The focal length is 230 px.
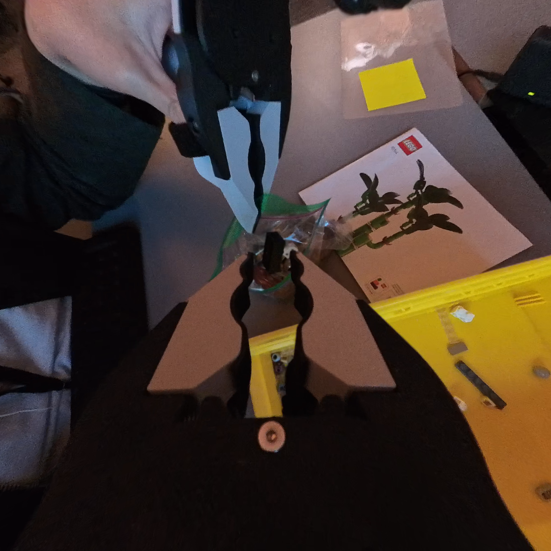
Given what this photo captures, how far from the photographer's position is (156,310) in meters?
0.31

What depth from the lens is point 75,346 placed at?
0.956ft

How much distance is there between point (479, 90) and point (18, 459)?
68.6 cm

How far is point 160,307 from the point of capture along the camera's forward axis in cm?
30.8

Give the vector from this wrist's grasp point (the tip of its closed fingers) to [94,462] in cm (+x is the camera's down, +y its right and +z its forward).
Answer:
(5.3, -3.7, -10.3)

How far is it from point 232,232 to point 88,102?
157mm

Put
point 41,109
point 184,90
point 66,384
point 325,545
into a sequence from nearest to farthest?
point 325,545, point 184,90, point 41,109, point 66,384

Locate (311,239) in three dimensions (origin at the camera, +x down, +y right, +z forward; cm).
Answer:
(-3.3, 3.3, 21.3)

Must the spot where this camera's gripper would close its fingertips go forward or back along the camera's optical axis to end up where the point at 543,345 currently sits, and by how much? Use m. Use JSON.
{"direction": "forward", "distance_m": 0.068}

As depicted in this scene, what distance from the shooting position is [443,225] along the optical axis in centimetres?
27.0

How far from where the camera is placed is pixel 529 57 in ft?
0.86

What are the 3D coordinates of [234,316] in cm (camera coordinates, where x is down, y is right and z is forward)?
(1.6, -1.6, 9.0)

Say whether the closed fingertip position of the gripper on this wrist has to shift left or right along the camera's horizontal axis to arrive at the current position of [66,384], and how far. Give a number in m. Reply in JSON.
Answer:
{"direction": "left", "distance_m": 0.255}

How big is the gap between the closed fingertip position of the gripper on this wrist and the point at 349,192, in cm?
20.2

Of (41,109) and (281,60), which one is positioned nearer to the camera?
(281,60)

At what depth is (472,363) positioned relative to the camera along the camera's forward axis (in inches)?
8.98

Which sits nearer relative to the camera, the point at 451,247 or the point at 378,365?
the point at 378,365

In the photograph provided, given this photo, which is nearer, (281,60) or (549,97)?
(281,60)

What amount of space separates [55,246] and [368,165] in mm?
435

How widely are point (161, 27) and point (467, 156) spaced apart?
0.34m

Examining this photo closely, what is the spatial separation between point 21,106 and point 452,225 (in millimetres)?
495

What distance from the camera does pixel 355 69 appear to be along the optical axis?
0.36m

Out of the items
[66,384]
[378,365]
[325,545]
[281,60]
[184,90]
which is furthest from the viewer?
[66,384]

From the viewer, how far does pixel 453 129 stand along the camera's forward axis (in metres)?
0.30

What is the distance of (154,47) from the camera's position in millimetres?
141

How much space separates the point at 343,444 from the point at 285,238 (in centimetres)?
17.1

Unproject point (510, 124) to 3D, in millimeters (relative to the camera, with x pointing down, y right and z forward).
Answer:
(-188, 294, 289)
